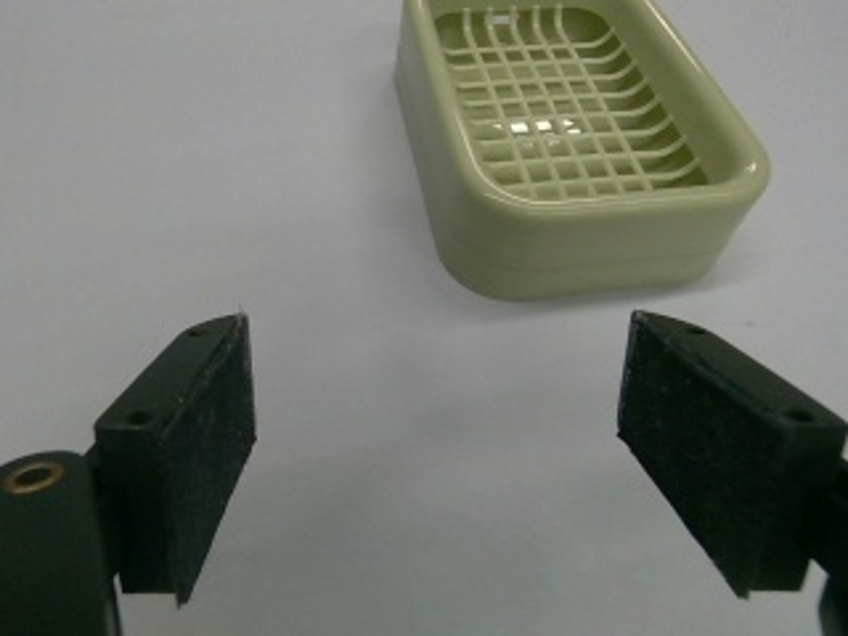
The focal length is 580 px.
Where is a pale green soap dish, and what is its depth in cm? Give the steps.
Position in the image: (592, 160)
Edges: (414, 149), (761, 149)
Span in pixels = 761 - 414 = 347 px
Actual span: about 9.5 cm
Depth = focal length * actual span / span in pixels = 580 * 9.5 / 347 = 15.9 cm
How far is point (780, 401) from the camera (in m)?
0.07
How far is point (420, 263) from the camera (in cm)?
16.8
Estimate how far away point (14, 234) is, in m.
0.17
